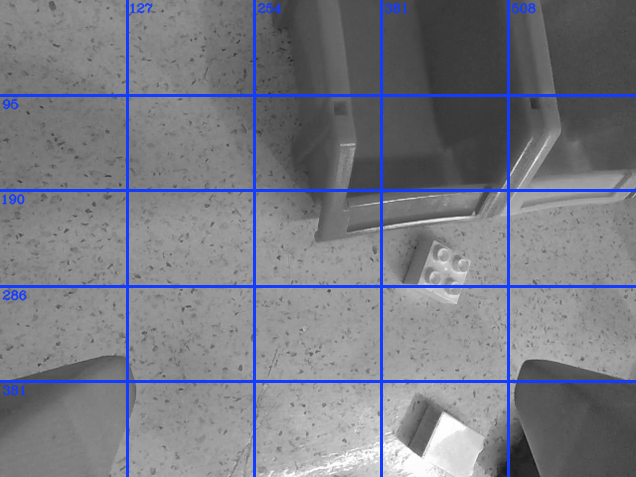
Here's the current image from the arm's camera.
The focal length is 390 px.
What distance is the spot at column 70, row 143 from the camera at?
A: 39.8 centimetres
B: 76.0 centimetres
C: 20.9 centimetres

C: 20.9 centimetres

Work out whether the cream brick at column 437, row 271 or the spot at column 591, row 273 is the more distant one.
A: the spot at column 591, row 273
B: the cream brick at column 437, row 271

A: the spot at column 591, row 273

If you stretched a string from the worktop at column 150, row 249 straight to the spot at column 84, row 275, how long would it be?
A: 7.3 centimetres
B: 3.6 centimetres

B: 3.6 centimetres

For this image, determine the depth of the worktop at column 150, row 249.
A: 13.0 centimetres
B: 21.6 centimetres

B: 21.6 centimetres

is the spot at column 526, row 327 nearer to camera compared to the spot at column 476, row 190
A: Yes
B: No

B: No

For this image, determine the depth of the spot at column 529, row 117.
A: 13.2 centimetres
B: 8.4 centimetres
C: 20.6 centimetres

C: 20.6 centimetres

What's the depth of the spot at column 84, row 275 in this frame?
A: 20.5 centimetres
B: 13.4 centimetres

A: 20.5 centimetres

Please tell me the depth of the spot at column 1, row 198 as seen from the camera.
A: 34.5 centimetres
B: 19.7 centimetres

B: 19.7 centimetres

